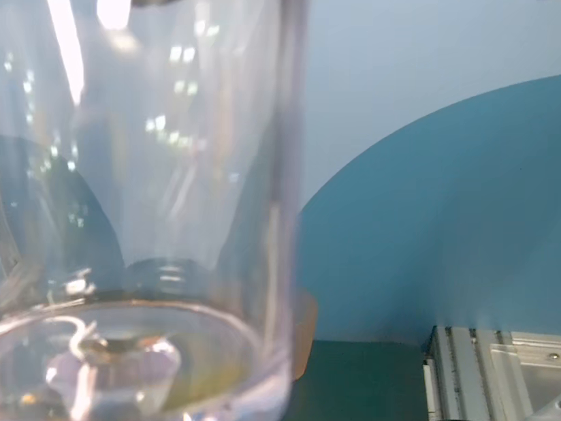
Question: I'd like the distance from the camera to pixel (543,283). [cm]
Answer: Roughly 73.5cm.

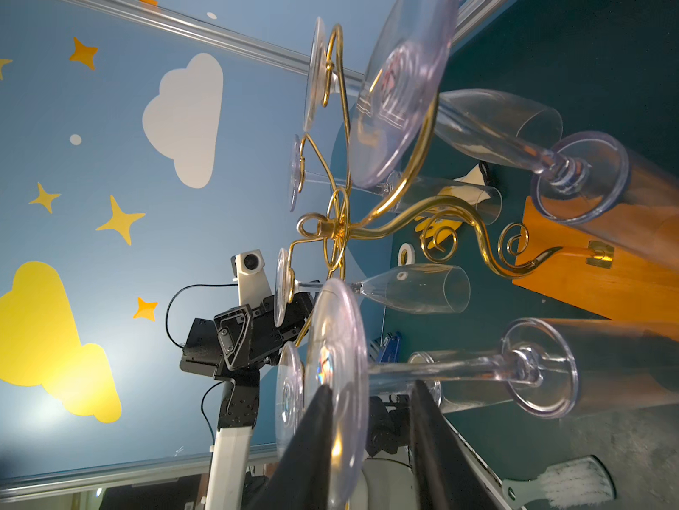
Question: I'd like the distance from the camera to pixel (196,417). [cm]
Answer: Roughly 83.6cm.

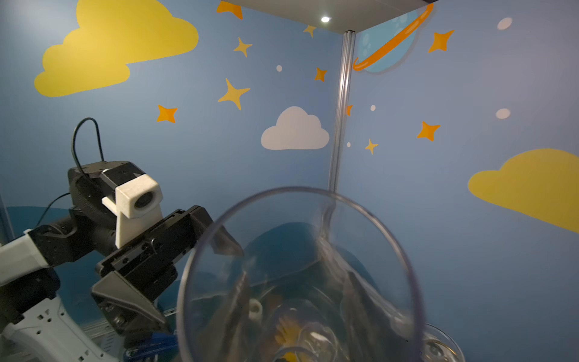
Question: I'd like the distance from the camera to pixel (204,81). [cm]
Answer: Roughly 63.5cm.

